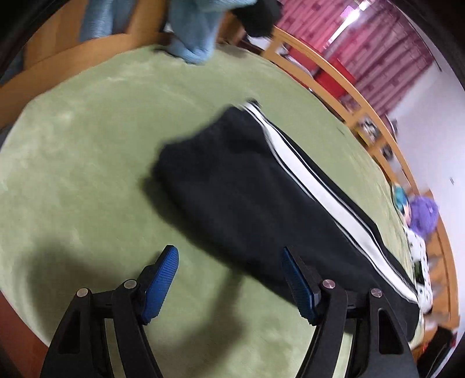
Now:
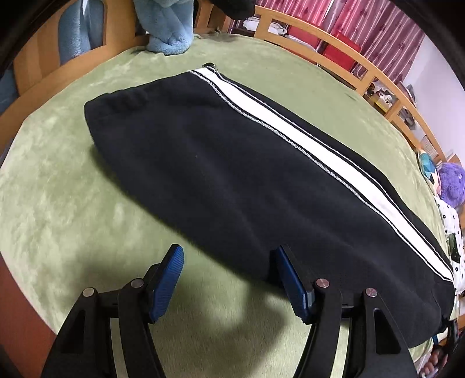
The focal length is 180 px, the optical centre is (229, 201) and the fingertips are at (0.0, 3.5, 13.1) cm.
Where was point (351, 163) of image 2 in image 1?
[348, 210]
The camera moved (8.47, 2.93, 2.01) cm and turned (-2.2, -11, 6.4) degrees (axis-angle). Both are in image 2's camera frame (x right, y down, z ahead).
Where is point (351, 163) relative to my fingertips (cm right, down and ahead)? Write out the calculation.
Same point in image 1: (348, 210)
Lens distortion: too large to triangulate
Depth ≈ 19.9 cm
Right of the camera ≈ 16.6 cm
Down from the camera ≈ -5.2 cm
From the fingertips = (right, down, depth) - fingertips = (16.6, -5.2, 19.9) - (0.0, 3.5, 13.1) = (16.6, -8.7, 6.8) cm
Would closing now pinch that exact spot? no
